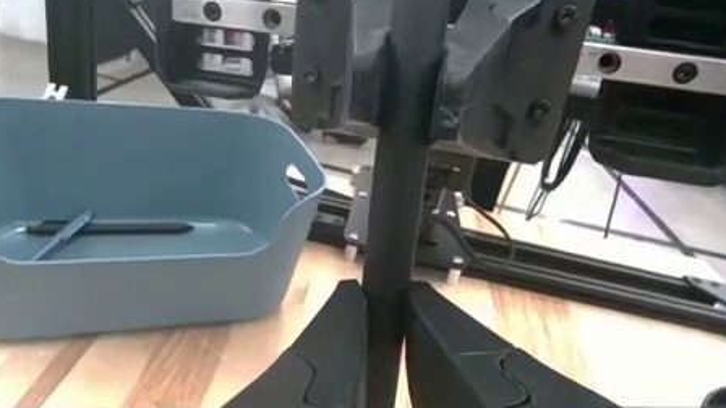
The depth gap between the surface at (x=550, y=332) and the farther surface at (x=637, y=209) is 2947 millimeters.
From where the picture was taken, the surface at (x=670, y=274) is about 639 millimeters away.
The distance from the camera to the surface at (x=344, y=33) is 108 millimeters.
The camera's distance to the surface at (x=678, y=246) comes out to 3038 millimeters.
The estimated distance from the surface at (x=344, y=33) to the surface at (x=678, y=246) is 3431 millimeters.
